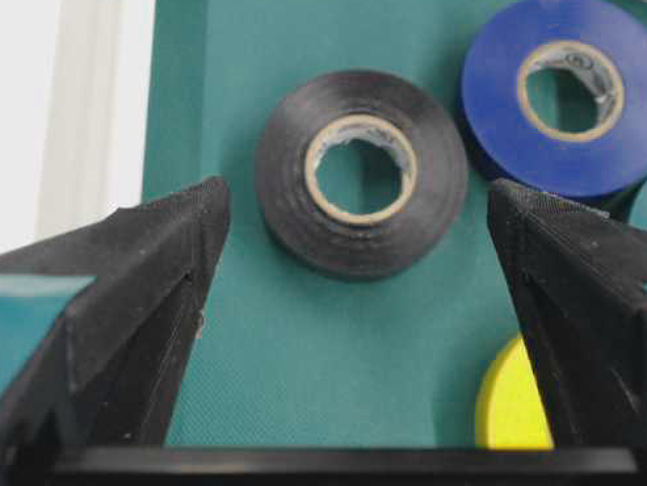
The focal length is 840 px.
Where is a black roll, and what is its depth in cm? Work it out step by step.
Pixel: (339, 108)
Edge pixels: (276, 110), (442, 235)
Size in pixels = sqrt((442 - 276)**2 + (235 - 110)**2) = 208 px
True size ~ 6.9 cm
Depth = focal length * true size / size in pixels = 840 * 6.9 / 208 = 27.9 cm
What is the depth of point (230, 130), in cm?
29.4
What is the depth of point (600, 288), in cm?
10.3
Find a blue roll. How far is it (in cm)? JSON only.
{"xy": [578, 33], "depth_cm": 29.5}
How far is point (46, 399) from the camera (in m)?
0.092
